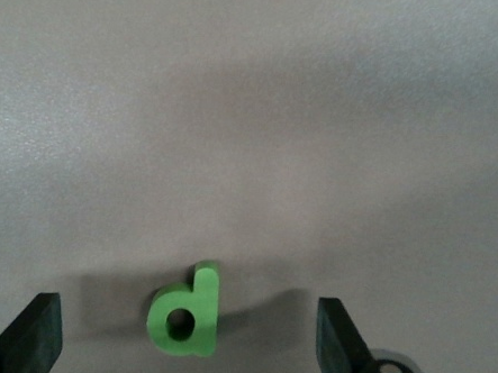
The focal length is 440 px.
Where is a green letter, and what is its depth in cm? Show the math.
Location: (184, 333)
Opposite edges: (150, 307), (216, 309)
Apparent size = sqrt((216 - 150)**2 + (309 - 307)**2) = 66 px
Real size ~ 2.3 cm
Depth = focal length * real size / apparent size = 440 * 2.3 / 66 = 15.3 cm
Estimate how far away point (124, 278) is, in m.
0.158
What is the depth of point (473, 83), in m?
0.150
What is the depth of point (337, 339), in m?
0.124
